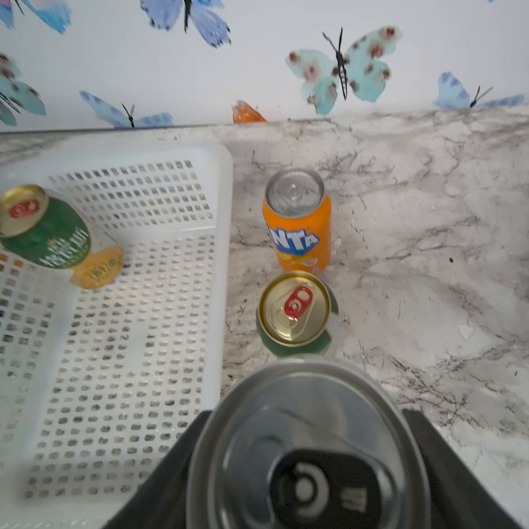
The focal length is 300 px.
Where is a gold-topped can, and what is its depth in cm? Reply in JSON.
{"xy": [298, 305], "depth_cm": 22.0}
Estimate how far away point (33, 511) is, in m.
0.270
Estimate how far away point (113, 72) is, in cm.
43.7
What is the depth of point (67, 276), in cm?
35.9
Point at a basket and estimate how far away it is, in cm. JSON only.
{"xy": [49, 384], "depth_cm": 32.1}
